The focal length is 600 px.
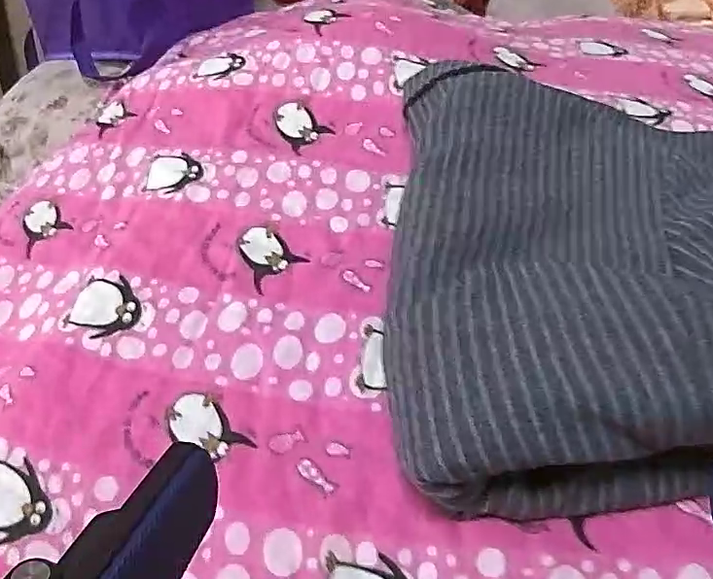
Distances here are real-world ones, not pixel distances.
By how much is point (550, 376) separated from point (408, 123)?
279 mm

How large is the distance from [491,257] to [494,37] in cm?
33.5

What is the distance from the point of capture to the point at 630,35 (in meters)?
0.56

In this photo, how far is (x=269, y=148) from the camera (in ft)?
1.47

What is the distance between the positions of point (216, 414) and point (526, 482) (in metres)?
0.16

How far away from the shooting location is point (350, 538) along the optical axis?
0.25 meters

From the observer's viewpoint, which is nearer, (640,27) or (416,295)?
(416,295)

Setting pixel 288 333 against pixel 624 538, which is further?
pixel 288 333

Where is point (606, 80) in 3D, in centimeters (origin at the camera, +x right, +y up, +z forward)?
(21.9, 19.0, 47.9)

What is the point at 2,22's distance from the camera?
151.4cm

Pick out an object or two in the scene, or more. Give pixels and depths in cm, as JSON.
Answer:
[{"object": "grey striped garment", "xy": [584, 298], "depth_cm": 26.3}]

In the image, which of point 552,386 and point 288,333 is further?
point 288,333

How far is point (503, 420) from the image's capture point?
0.23m

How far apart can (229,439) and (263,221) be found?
163mm

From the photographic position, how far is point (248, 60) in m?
0.50

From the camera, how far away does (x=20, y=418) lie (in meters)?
0.29

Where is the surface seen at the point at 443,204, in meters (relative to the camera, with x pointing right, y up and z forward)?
(0.049, 0.049, 0.340)

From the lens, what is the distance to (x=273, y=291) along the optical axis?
1.177 feet
